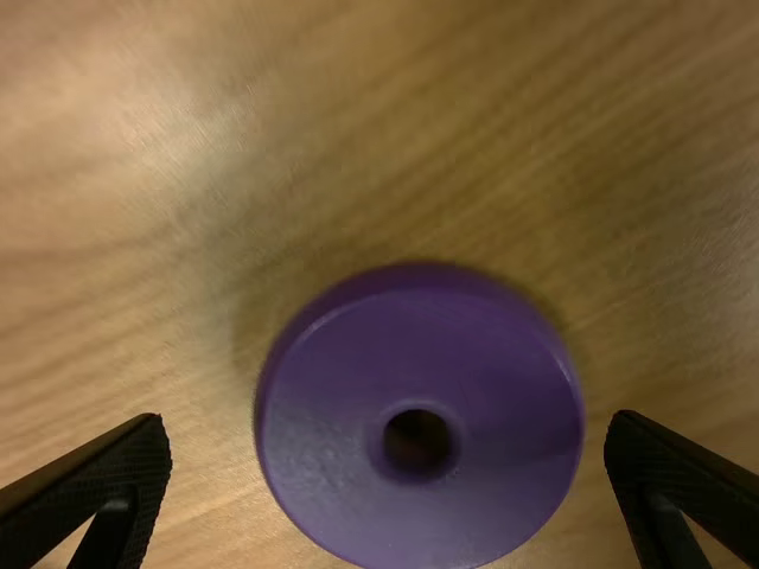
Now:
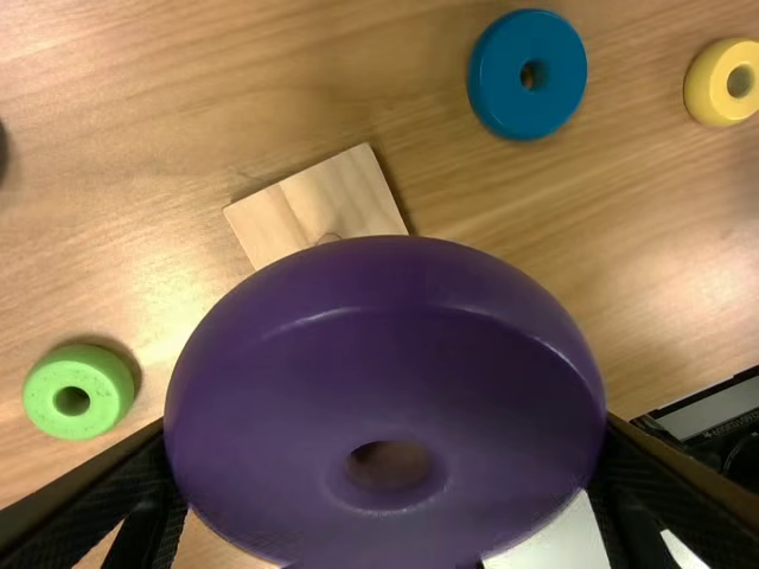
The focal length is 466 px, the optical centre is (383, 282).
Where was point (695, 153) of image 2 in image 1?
out of view
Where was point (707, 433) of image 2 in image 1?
out of view
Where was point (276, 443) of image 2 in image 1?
moved
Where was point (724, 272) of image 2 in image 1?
out of view
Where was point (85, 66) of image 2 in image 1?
[250, 537]
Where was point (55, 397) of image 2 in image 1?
out of view
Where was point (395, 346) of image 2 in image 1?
moved
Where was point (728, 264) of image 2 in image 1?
out of view
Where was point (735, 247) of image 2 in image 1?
out of view
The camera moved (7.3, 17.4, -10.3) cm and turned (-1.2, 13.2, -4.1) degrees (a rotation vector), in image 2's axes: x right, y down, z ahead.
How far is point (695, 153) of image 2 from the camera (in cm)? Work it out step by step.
In image 1: out of view, so can't triangulate
Depth ≈ 29.9 cm
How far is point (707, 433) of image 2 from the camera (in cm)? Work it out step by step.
In image 1: out of view, so can't triangulate
Depth ≈ 36.7 cm
